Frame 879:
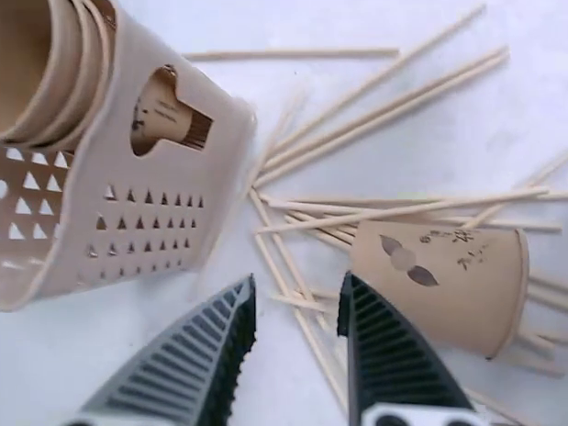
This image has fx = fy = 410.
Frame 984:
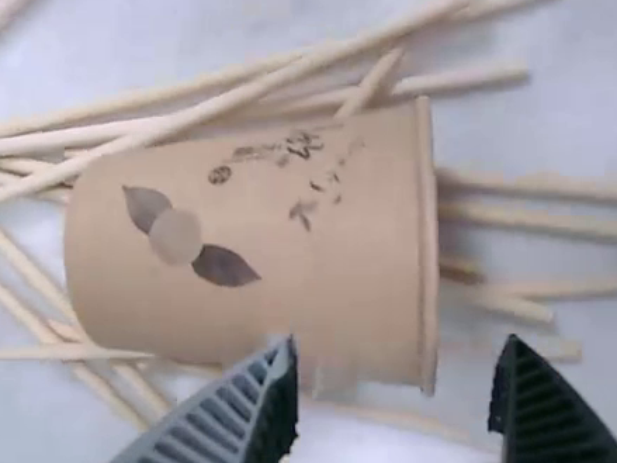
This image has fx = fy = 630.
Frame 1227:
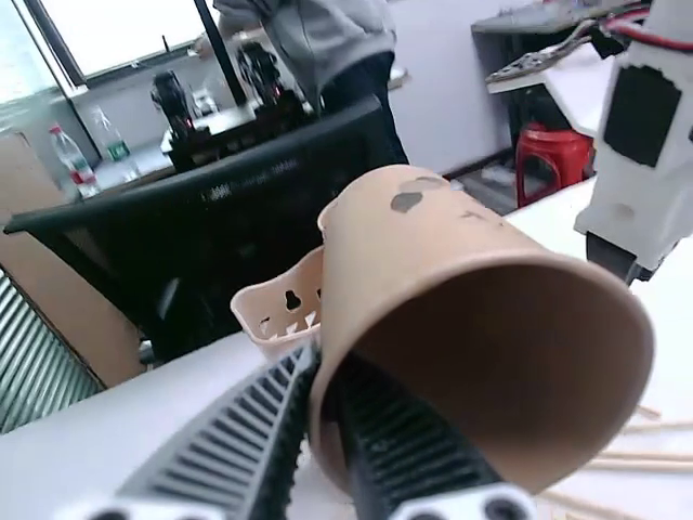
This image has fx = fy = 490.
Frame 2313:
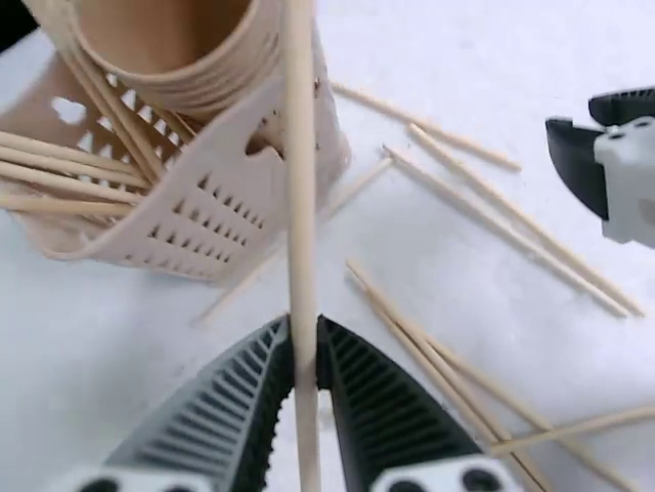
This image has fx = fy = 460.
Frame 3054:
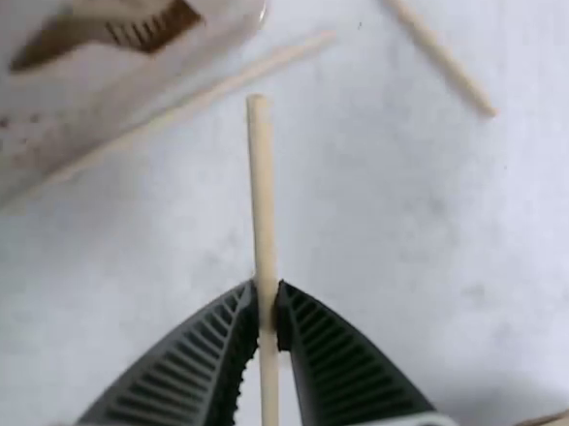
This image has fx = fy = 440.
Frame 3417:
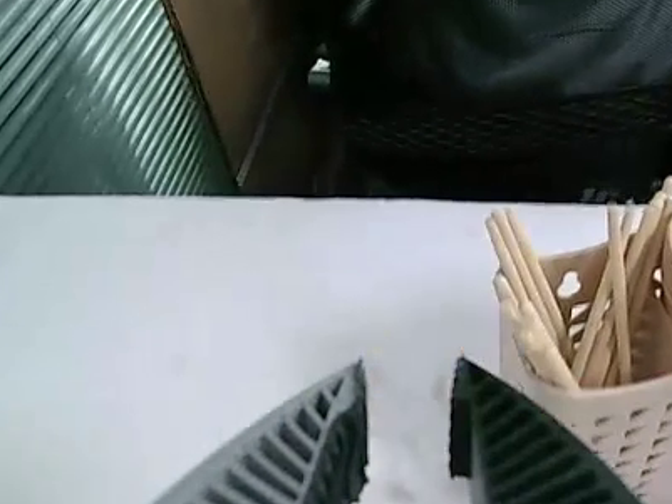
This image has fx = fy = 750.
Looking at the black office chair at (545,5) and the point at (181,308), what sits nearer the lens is the point at (181,308).
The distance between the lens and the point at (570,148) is 32.4 inches.
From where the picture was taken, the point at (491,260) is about 20.6 inches away.
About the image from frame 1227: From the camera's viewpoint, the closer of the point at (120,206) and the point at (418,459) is the point at (418,459).
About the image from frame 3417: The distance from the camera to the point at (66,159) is 33.5 inches.
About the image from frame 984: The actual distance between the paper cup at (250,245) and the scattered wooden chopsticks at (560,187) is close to 4.3 inches.
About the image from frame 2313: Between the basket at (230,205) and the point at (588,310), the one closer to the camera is the basket at (230,205).
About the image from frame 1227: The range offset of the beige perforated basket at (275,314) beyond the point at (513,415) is 7.3 inches.
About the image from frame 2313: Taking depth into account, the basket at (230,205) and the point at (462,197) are 6.0 inches apart.
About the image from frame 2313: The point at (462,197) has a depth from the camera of 12.0 inches.
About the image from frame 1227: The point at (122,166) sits 69.2 inches from the camera.
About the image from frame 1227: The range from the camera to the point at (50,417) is 22.9 inches.
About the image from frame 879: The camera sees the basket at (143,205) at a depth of 9.2 inches.
